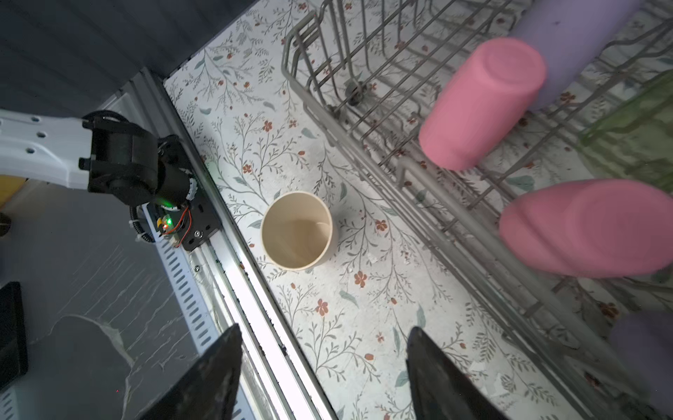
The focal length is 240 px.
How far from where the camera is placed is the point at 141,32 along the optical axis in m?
0.465

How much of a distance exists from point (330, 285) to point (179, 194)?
27.3 centimetres

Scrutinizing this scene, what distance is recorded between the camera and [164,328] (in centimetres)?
36.1

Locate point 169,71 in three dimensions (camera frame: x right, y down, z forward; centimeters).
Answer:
(-35.9, -28.8, 54.1)

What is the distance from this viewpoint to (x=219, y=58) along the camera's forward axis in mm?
468

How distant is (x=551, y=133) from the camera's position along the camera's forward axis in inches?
10.79

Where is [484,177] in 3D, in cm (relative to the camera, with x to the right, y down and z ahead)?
(20.5, -3.4, 30.4)

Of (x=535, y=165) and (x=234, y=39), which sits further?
(x=234, y=39)

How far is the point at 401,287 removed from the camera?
30.1 cm

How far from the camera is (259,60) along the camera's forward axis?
1.451 feet

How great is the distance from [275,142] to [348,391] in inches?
13.65

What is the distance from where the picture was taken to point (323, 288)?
1.060 ft

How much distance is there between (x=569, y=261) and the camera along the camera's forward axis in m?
0.166

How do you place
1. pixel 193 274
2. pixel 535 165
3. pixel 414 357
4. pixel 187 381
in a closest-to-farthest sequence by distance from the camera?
pixel 187 381 < pixel 414 357 < pixel 535 165 < pixel 193 274

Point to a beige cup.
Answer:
(299, 231)

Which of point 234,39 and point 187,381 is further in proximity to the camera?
point 234,39

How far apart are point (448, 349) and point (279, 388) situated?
21.7cm

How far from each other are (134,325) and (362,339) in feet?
1.175
